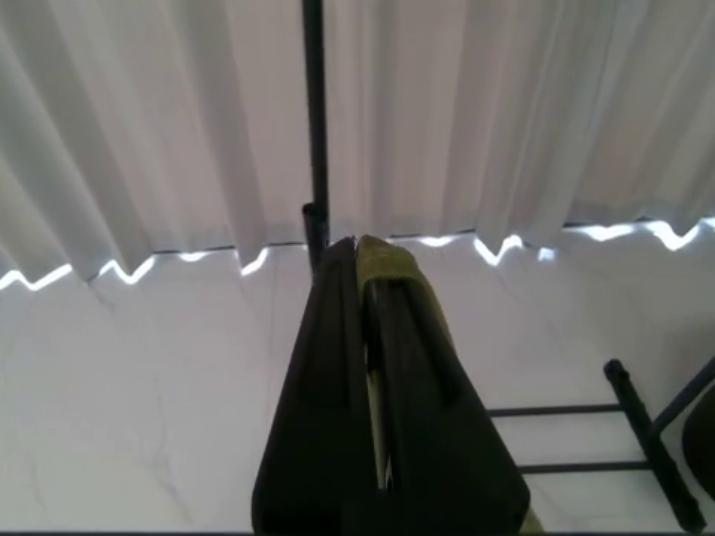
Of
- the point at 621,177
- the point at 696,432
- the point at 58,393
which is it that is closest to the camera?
the point at 696,432

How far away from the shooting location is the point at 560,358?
1.344 m

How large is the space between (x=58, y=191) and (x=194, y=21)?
2.110 ft

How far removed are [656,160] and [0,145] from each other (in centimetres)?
178.5

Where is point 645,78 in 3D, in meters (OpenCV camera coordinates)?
(0.717, -0.474, 1.265)

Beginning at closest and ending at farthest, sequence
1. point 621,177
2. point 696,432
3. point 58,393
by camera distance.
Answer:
point 696,432 < point 58,393 < point 621,177

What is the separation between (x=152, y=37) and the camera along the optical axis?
1.083m

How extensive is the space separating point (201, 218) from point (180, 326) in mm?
348

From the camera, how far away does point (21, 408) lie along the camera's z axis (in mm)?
1219

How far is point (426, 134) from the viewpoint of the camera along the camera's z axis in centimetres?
134.2

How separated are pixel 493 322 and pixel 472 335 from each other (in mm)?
81

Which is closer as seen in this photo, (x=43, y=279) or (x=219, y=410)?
(x=219, y=410)

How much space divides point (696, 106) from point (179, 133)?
1.374 meters

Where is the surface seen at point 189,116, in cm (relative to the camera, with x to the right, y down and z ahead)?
(-43.5, -39.3, 123.1)

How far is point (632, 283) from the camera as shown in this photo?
5.001 ft

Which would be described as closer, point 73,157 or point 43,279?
point 73,157

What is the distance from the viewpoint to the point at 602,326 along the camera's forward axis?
1413 mm

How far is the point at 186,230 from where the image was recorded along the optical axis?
153.2 centimetres

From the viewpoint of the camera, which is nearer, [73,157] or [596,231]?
[73,157]

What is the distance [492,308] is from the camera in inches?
57.43

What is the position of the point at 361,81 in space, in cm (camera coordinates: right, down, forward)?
(0.9, -45.7, 119.2)

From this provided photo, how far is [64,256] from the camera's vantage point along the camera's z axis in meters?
1.478

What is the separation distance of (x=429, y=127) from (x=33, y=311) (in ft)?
4.310
